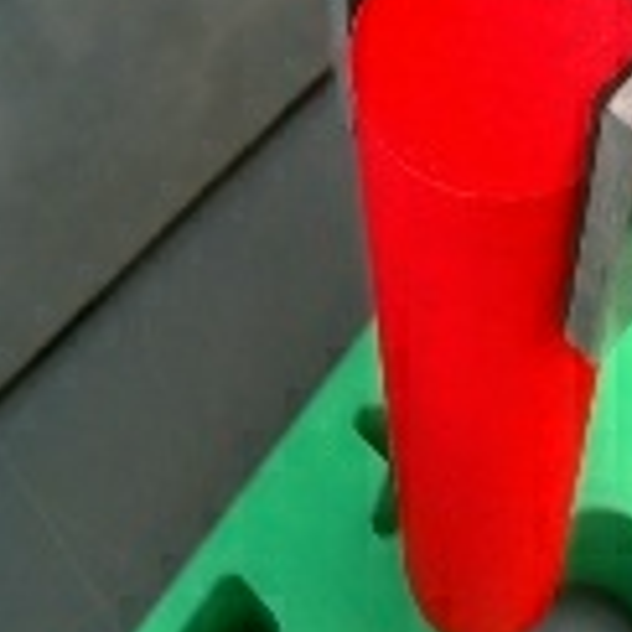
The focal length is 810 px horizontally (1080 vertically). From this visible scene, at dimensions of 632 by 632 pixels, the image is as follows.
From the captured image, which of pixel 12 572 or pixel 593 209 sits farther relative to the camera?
pixel 12 572

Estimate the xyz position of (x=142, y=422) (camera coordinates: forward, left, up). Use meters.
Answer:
(0.361, 0.073, -0.034)

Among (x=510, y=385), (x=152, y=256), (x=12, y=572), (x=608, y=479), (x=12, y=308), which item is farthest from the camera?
(x=152, y=256)

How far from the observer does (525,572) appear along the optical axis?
0.20 metres

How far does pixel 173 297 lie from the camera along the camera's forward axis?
388 mm

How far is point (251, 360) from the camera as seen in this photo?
36.5 cm

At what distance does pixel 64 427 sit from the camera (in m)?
0.37

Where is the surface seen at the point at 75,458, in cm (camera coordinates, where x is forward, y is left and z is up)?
(35.8, 10.0, -4.5)

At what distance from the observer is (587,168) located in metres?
0.12

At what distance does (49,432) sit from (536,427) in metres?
0.26

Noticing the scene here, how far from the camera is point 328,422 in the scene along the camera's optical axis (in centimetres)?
28.7

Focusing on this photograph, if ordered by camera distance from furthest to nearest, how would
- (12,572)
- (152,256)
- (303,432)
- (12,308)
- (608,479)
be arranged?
(152,256) > (12,308) > (12,572) > (303,432) > (608,479)

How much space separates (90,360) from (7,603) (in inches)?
3.39

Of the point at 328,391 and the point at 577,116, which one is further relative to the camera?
the point at 328,391

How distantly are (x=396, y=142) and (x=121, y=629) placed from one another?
0.24 meters

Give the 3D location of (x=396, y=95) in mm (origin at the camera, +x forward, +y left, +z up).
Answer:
(130, -13, 26)

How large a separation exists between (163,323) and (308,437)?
0.12m

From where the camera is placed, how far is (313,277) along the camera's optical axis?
0.38 meters

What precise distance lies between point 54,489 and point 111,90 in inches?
5.40

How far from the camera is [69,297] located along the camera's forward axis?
386 mm

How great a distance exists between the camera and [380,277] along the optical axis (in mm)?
153

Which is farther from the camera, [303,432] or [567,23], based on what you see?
[303,432]

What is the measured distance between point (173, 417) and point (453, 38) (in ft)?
0.82
